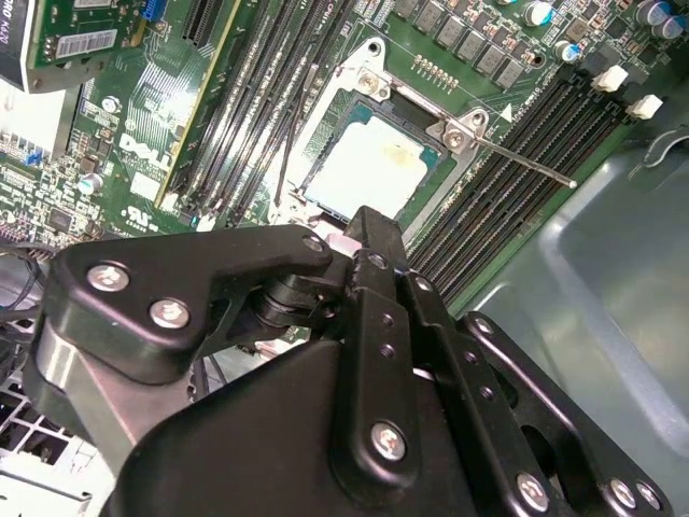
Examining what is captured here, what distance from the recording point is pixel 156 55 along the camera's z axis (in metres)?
0.187

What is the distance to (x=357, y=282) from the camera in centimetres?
11.0

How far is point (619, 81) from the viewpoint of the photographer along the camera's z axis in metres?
0.166

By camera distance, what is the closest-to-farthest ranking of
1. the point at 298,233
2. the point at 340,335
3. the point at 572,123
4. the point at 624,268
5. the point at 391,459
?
the point at 391,459 < the point at 340,335 < the point at 298,233 < the point at 624,268 < the point at 572,123

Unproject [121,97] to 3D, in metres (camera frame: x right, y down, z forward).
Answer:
(-0.104, -0.074, 0.198)

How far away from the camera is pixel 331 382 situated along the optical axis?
0.260 feet

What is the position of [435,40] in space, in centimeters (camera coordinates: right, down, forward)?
(3.8, -8.9, 17.5)

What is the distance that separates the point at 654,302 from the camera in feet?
0.493

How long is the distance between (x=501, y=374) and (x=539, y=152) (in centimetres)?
12.7

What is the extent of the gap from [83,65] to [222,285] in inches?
4.79

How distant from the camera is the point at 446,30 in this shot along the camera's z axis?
0.558ft

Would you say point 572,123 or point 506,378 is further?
point 572,123

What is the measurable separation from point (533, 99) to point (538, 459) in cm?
15.3

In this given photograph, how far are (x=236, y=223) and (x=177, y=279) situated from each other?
15.1 cm

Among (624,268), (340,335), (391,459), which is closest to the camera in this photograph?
(391,459)

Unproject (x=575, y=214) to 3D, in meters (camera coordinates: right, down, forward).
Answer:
(0.116, -0.020, 0.210)

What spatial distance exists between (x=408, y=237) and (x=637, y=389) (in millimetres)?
120

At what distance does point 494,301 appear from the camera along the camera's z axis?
231 millimetres

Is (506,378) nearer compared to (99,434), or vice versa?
(99,434)

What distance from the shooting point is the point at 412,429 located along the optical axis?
0.069 metres

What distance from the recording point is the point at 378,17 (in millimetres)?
175

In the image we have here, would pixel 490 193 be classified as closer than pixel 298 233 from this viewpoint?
No
